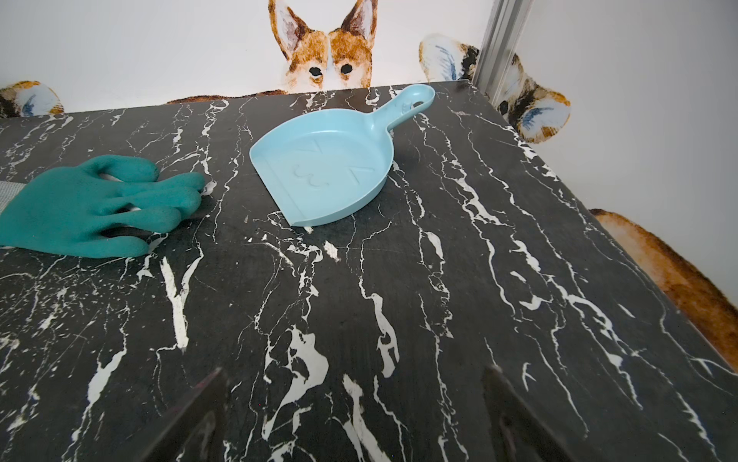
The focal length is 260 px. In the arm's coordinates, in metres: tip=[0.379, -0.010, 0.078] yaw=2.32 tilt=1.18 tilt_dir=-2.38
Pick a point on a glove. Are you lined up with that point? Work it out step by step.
Glove: pixel (67, 206)
Going straight down, the gripper lands at: (361, 415)
Error right in the image ≈ -0.247 m
Error up in the image ≈ 0.133 m
Image right, in the arm's axes = (cos(yaw), sin(yaw)) = (cos(2.32), sin(2.32)) = (-0.681, 0.732)
Image up, in the arm's axes = (-sin(yaw), cos(yaw)) = (-0.732, -0.681)
Move = error right · image right + error up · image up = -0.247 · (-0.681, 0.732) + 0.133 · (-0.732, -0.681) = (0.071, -0.271) m
Goal = tip + move = (0.379, -0.010) + (0.071, -0.271) = (0.450, -0.281) m
Distance to move = √(0.071² + (-0.271)²) = 0.280 m
Lined up (within 0.02 m)? 0.280 ≥ 0.02, so no
